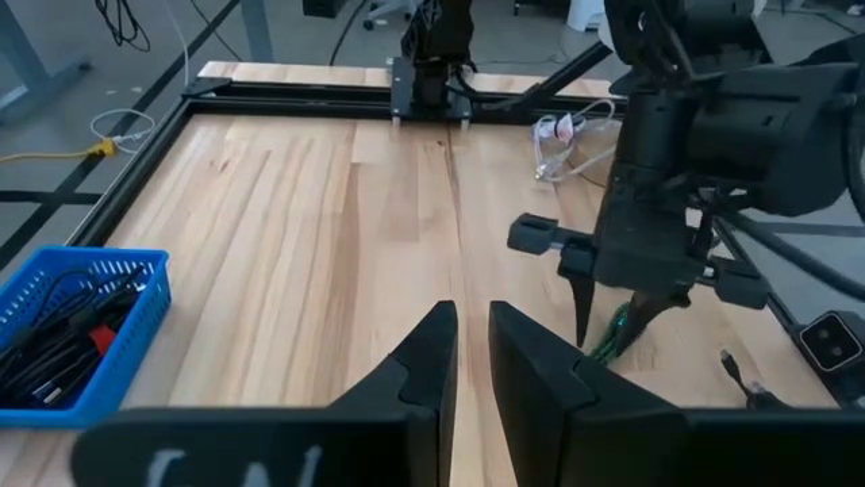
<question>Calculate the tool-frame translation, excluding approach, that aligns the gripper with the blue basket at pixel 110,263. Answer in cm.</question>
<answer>30.7 cm left, 9.2 cm down</answer>
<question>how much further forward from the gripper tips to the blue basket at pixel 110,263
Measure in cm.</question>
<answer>26.7 cm</answer>
